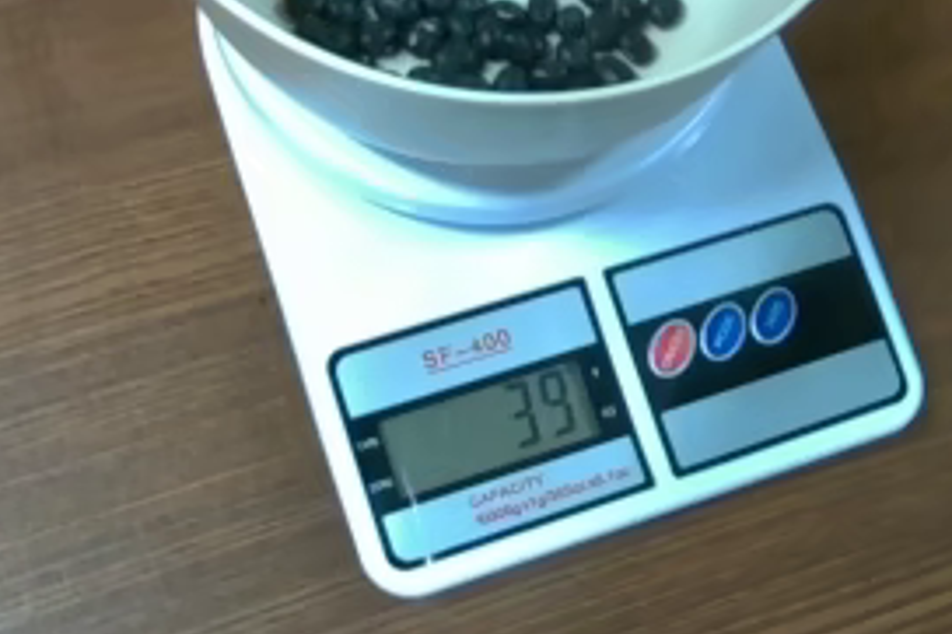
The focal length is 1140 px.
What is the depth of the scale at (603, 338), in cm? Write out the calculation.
Actual size ≈ 15.0 cm
Edges: (287, 318), (825, 139)
Size in the image = √((825 - 287)² + (318 - 139)²) = 567 px
Depth = focal length · actual size / size in the image = 1140 · 15.0 / 567 = 30.2 cm
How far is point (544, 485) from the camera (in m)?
0.28
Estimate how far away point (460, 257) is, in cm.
28.5
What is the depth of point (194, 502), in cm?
28.5
